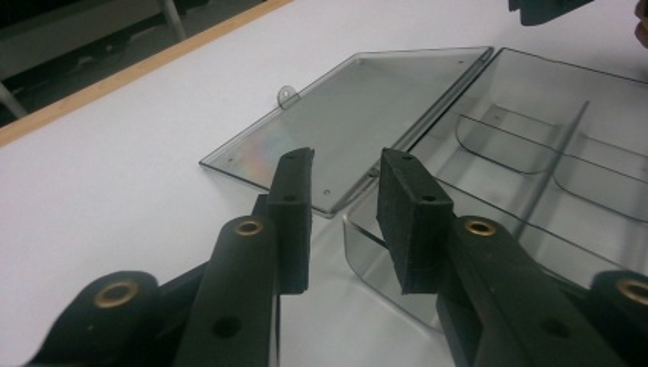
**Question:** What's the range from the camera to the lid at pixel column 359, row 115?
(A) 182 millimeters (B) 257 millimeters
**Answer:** (B) 257 millimeters

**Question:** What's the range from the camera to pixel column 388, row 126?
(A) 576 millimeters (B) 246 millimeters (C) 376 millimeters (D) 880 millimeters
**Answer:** (B) 246 millimeters

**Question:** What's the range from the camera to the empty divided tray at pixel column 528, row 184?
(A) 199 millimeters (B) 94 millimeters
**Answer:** (A) 199 millimeters

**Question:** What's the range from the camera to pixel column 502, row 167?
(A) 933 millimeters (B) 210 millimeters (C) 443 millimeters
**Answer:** (B) 210 millimeters

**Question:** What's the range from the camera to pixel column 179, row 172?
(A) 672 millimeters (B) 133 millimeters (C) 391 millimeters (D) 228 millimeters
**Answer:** (D) 228 millimeters

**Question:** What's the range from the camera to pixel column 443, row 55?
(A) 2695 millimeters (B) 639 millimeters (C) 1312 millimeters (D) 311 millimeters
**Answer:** (D) 311 millimeters

